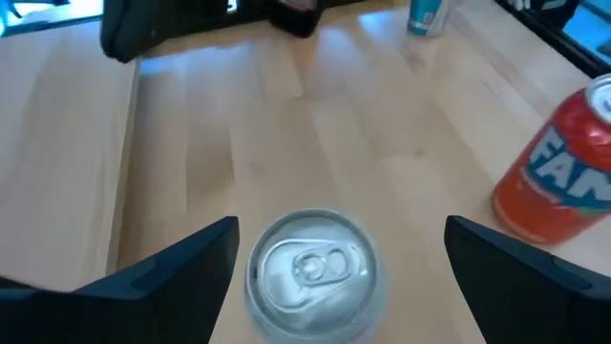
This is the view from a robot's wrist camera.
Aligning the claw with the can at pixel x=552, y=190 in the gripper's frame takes 15cm right and 2cm down.
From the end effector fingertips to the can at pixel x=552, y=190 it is 17cm.
